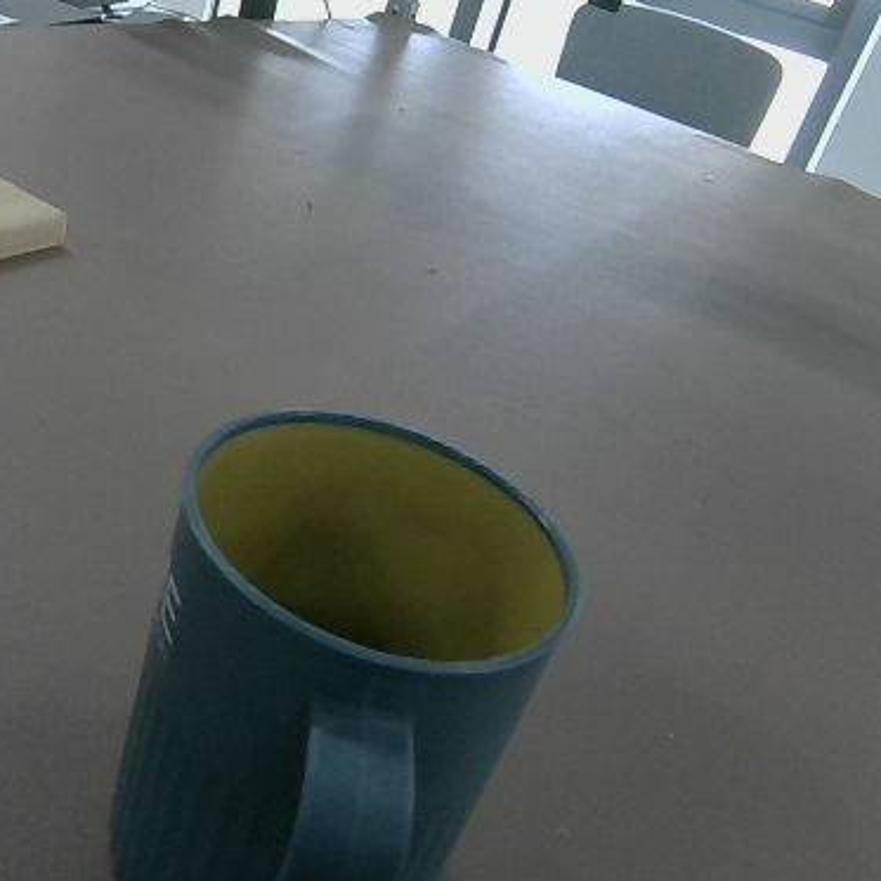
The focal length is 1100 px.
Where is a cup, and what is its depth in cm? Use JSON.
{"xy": [367, 598], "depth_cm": 26.7}
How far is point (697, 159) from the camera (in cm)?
114.5
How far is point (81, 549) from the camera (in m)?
0.342
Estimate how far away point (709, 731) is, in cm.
34.2
